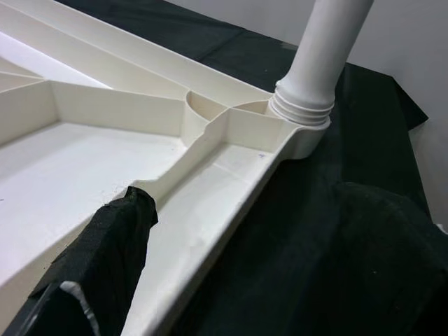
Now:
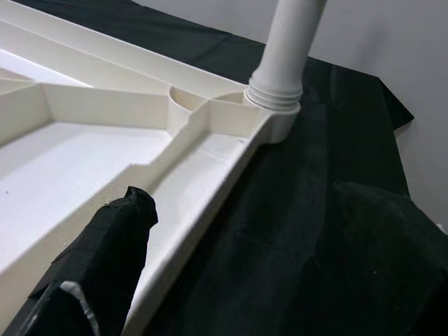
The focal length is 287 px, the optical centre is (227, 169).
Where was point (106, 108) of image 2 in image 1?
[118, 111]
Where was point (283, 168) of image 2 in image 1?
[306, 187]
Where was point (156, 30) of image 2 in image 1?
[168, 22]
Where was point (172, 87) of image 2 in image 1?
[189, 92]
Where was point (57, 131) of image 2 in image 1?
[64, 134]
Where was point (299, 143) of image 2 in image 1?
[321, 159]
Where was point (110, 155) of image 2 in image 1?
[121, 165]
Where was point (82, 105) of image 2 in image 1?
[92, 106]
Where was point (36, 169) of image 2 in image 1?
[40, 178]
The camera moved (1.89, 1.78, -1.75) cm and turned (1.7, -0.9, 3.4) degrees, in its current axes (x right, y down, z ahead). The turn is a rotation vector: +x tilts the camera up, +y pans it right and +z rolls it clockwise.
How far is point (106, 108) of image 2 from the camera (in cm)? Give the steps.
Same point in image 1: (118, 111)
Lens distortion: small
With the camera's turn undone = (118, 111) rotated by (-1.7, 0.9, -3.4) degrees = (121, 126)
Shift in y = 126 − 108 = 18 px
Pixels from centre = 126 − 169 = -43 px
Depth = (focal length × move down − pixels from centre × move ahead) / shift = (287 × 1.78 − (-43) × (-1.75)) / 18 = (510.86 − 75.25) / 18 = 435.61 / 18 = 24.2 cm
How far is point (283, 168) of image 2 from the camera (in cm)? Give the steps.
Same point in image 1: (306, 187)
Lens distortion: small
With the camera's turn undone = (306, 187) rotated by (-1.7, 0.9, -3.4) degrees = (312, 191)
Shift in x = 312 − 283 = 29 px
Pixels from centre = 312 − 227 = 85 px
Depth = (focal length × move right − pixels from centre × move ahead) / shift = (287 × 1.89 − 85 × (-1.75)) / 29 = (542.43 − (-148.75)) / 29 = 691.18 / 29 = 23.8 cm
